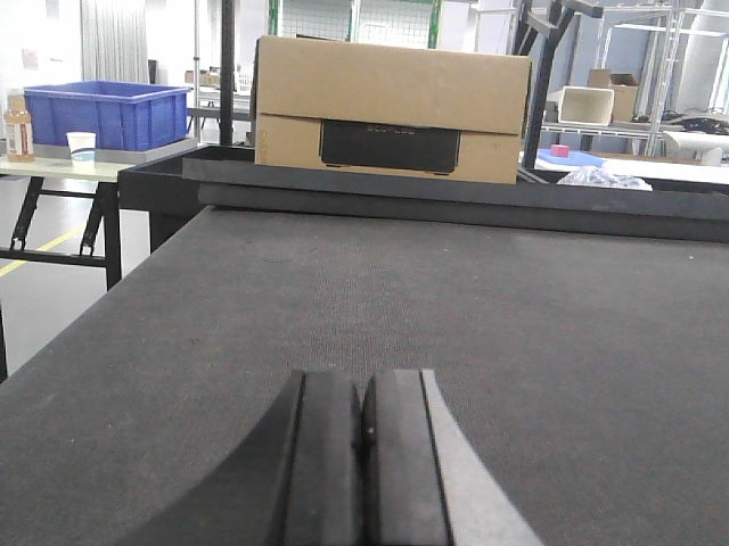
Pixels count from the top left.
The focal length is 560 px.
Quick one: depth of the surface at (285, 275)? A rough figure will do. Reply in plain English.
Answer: The estimated depth of the surface at (285, 275) from the camera is 26 inches.
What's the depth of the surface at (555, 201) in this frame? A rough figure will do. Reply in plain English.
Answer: Measured from the camera, the surface at (555, 201) is 37 inches away.
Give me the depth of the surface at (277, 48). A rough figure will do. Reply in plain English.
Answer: The camera depth at the surface at (277, 48) is 36 inches.
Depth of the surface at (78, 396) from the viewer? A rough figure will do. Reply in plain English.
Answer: Measured from the camera, the surface at (78, 396) is 16 inches away.
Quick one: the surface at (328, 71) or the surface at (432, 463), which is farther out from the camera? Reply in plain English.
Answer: Between the surface at (432, 463) and the surface at (328, 71), the greater distance from the camera belongs to the surface at (328, 71).
